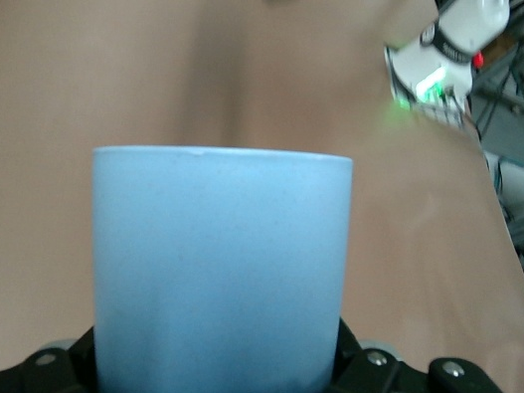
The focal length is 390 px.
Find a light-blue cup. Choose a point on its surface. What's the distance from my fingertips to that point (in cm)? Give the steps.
Where the fingertips would meet: at (226, 309), depth ≈ 16.4 cm
Light-blue cup: at (220, 243), depth ≈ 8.5 cm
Ahead = object depth - fingertip depth = 8.5 - 16.4 = -7.9 cm
Right of the fingertips ≈ 0.4 cm
Down from the fingertips ≈ -4.5 cm
Distance = √(ahead² + right² + down²) = √((-7.9)² + 0.4² + (-4.5)²) = 9.1 cm
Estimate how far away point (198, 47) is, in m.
0.715
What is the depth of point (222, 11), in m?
0.798
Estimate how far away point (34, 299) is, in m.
0.415
